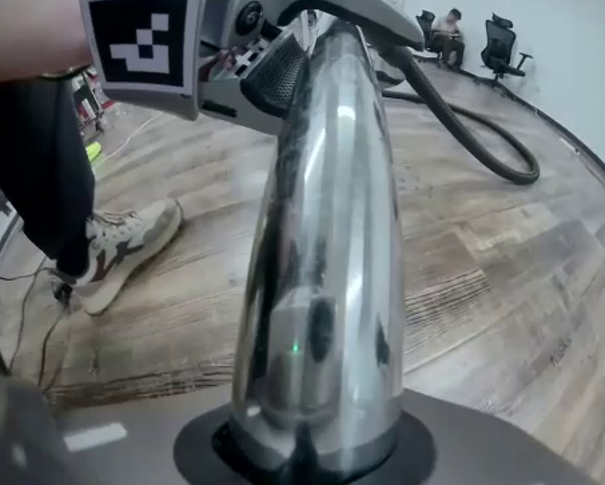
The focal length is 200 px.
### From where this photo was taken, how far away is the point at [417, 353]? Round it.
9 in

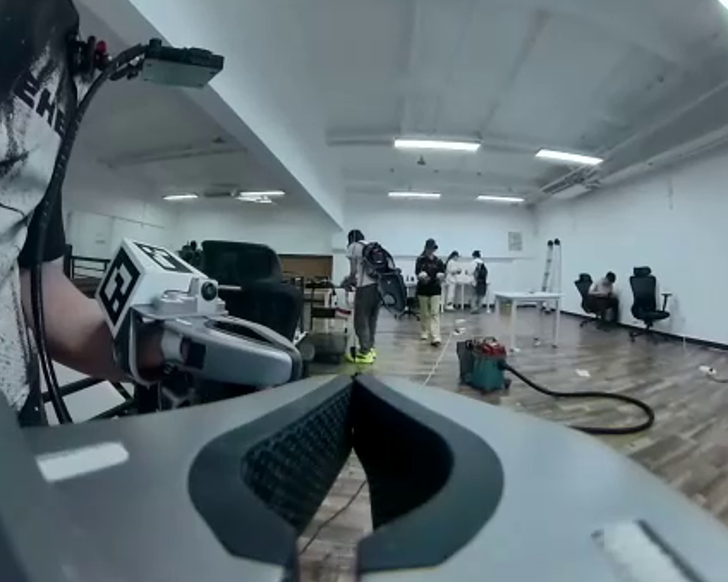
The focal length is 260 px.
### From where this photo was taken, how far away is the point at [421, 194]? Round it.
217 in

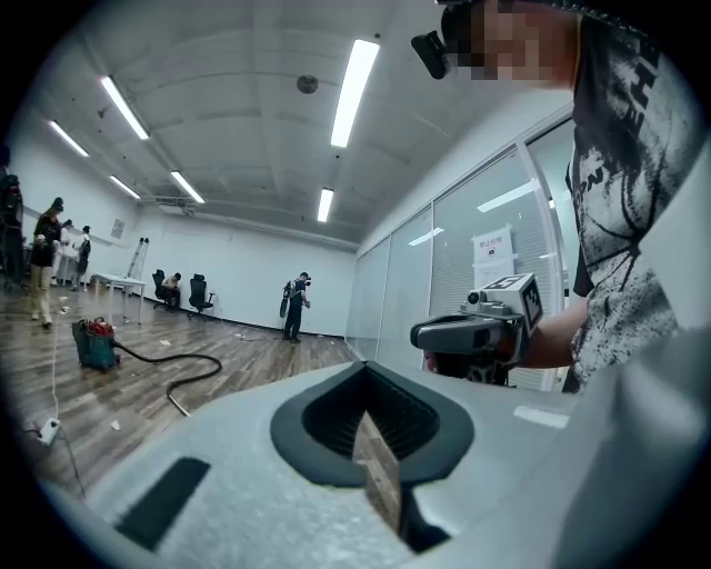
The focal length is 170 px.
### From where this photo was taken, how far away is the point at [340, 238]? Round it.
186 in

